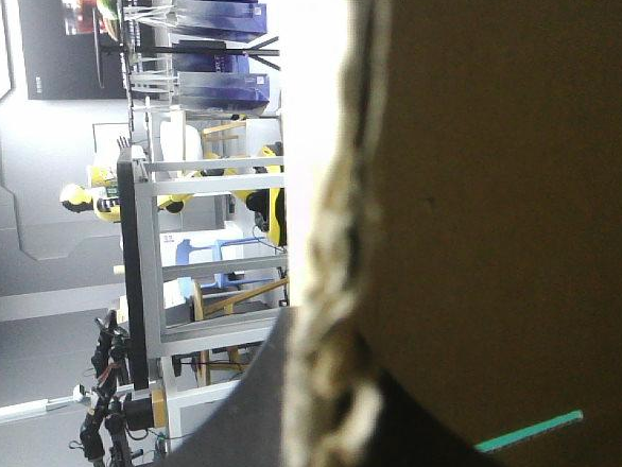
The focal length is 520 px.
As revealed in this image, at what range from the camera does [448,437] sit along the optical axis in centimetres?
7.0

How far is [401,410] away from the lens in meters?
0.08

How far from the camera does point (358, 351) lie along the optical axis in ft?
0.31

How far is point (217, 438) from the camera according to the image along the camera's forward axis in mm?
71

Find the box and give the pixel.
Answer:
[504,190]

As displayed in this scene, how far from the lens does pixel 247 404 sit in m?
0.08

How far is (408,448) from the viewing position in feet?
0.22
